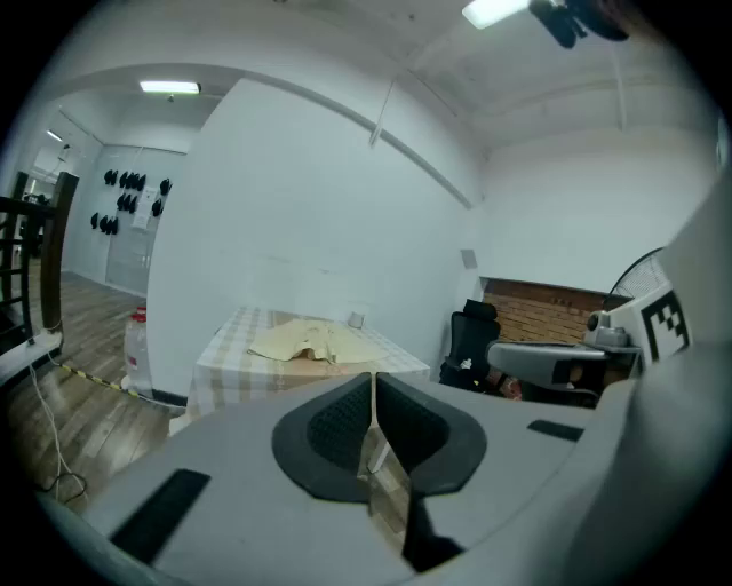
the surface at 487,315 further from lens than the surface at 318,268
yes
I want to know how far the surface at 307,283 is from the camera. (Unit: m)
0.96 meters
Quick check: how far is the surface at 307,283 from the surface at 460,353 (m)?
1.46 meters
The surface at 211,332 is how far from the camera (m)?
0.73 meters
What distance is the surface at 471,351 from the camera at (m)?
1.44 meters
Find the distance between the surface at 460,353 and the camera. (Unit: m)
1.46 meters
